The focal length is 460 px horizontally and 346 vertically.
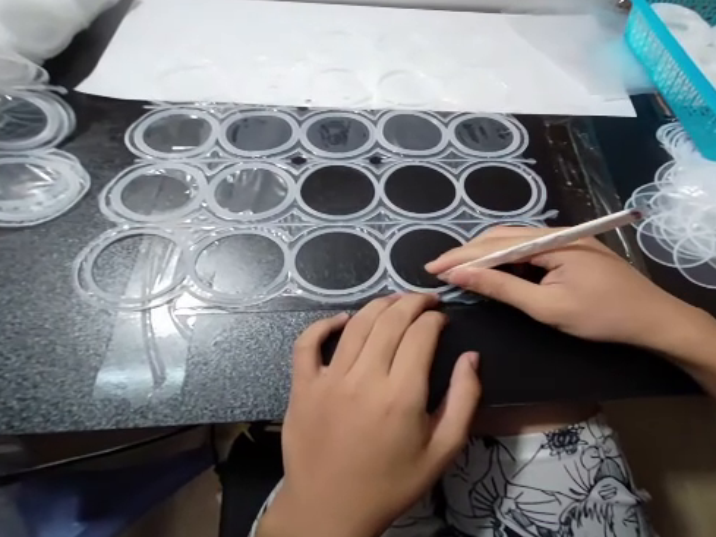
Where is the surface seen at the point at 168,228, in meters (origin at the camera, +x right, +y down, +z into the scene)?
(-0.126, -0.039, 0.333)

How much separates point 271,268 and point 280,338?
60 millimetres

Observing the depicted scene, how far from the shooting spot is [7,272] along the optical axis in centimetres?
33.0

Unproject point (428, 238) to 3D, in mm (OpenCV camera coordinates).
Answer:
(52, -29, 326)

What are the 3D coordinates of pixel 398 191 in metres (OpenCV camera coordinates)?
(0.032, -0.079, 0.340)

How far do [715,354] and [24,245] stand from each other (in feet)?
1.397

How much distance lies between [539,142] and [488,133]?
45mm

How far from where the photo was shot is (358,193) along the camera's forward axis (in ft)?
1.115

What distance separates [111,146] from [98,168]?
0.091 feet

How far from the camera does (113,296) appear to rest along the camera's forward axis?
0.318 metres

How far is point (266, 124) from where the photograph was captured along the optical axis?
37.0 cm

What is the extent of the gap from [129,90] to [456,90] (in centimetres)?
27.4

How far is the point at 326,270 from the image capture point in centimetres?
31.5

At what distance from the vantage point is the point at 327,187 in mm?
342

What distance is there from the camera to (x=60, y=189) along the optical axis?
0.348 m

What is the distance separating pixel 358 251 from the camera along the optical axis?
12.60 inches

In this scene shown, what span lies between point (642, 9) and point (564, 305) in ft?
1.232

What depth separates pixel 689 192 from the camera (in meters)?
0.313
